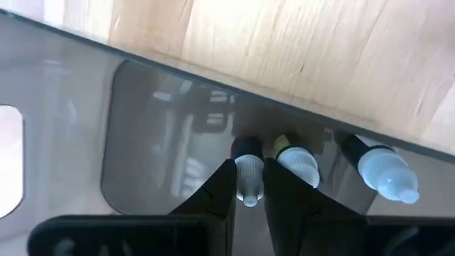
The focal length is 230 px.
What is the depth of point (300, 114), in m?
0.129
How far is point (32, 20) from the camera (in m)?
0.145
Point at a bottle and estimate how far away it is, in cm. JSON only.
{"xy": [386, 173], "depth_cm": 8.8}
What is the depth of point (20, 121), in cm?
17.0
